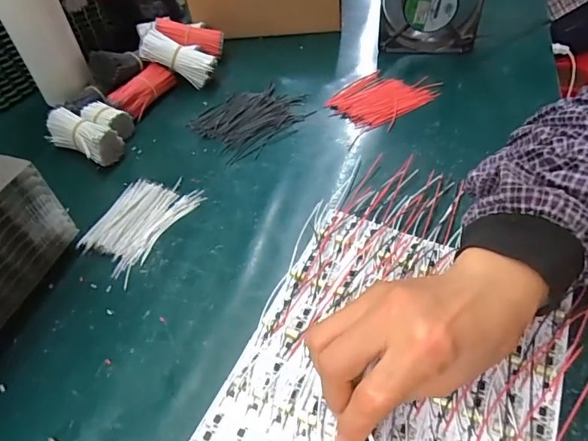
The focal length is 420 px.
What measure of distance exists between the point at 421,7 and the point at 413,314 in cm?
43.1

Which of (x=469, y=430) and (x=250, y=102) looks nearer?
(x=469, y=430)

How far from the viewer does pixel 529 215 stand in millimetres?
267

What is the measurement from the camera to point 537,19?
1.907 feet

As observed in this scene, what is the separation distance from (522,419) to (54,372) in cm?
31.5

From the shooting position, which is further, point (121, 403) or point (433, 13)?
point (433, 13)

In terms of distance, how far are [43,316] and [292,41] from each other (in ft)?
1.578

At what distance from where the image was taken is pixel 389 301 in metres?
0.225

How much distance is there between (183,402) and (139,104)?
366 millimetres

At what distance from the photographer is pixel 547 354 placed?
0.919 ft

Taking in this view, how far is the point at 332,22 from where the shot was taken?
614 mm

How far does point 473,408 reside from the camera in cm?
25.9

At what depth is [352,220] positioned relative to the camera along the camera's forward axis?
36.9 centimetres

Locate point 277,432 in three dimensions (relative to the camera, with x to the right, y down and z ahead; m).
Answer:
(-0.011, 0.132, 0.263)

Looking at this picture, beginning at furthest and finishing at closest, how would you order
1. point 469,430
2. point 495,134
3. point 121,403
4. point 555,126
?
point 495,134 > point 555,126 > point 121,403 > point 469,430

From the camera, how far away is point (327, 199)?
0.396 meters

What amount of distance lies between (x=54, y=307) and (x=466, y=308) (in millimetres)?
309

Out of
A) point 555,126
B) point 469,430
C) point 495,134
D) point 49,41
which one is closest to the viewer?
point 469,430

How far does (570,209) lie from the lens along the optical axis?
262 millimetres

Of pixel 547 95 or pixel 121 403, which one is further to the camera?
pixel 547 95

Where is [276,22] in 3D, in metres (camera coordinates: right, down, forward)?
(-0.026, -0.291, 0.622)

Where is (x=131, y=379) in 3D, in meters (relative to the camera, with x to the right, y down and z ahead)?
(-0.114, 0.112, 0.296)

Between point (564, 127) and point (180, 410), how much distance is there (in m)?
0.341
